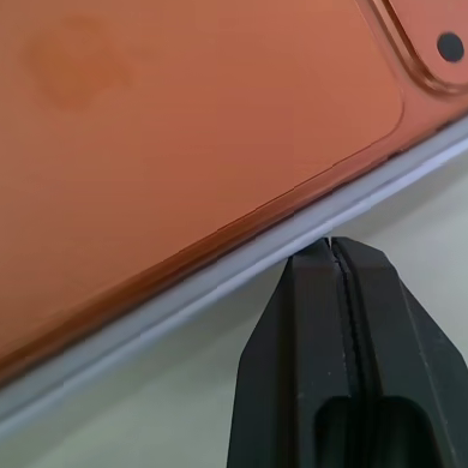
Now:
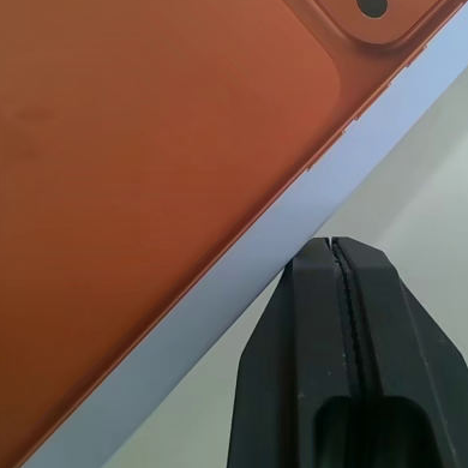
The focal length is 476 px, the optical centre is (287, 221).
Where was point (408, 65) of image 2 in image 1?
moved
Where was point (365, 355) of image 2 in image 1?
on the gripper
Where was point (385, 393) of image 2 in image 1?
on the gripper
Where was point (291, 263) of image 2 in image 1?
on the gripper
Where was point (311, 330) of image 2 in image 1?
on the gripper
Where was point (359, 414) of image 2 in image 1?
on the gripper
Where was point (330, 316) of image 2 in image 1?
on the gripper
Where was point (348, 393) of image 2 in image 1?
on the gripper
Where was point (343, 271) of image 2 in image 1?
on the gripper
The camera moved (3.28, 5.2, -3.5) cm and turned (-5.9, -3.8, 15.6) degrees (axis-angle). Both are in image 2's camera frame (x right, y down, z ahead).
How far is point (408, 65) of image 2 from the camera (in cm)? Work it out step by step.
Same point in image 1: it moved, so can't triangulate
Depth by eye ≈ 9.2 cm
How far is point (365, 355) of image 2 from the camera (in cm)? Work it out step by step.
Same point in image 1: it moves with the camera, so can't triangulate
Depth by eye ≈ 6.4 cm
